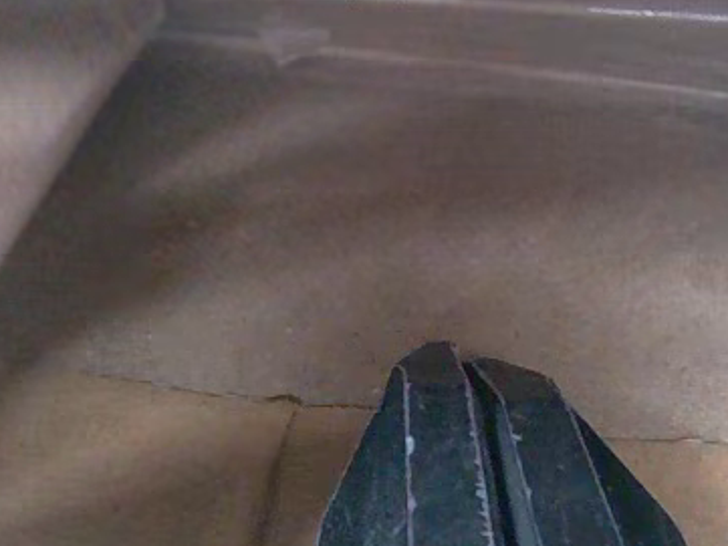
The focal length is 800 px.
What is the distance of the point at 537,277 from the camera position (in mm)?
112

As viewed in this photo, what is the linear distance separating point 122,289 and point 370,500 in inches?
2.39

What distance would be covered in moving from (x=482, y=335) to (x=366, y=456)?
36 mm

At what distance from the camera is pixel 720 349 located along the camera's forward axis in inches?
4.40

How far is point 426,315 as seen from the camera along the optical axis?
0.11 metres

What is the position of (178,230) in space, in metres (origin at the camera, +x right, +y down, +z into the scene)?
(-0.028, -0.006, 0.122)

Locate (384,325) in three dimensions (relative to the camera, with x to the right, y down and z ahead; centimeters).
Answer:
(0.3, 0.7, 10.8)

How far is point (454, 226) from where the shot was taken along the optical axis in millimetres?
117

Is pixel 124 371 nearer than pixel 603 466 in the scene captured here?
No

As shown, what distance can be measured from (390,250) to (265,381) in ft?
0.09

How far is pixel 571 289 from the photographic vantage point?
0.11 metres

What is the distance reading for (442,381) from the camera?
3.15 inches

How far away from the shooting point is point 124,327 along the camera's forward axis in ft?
0.37

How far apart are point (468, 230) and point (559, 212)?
1.4 cm

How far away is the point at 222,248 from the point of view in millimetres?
121

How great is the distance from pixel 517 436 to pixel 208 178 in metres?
0.07

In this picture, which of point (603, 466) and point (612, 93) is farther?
point (612, 93)

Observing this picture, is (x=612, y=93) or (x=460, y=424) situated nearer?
(x=460, y=424)

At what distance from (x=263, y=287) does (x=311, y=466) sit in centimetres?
3.1

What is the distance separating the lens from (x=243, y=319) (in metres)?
0.12

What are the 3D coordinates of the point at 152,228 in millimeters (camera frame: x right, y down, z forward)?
(-31, -7, 121)
